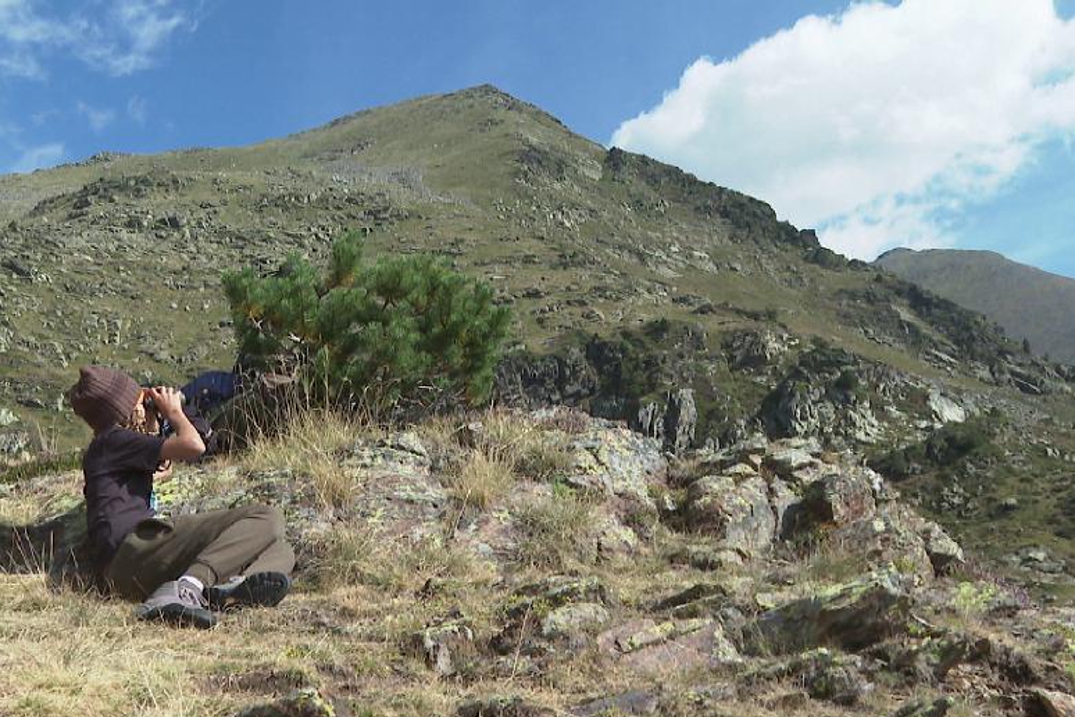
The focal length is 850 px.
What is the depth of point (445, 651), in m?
4.051
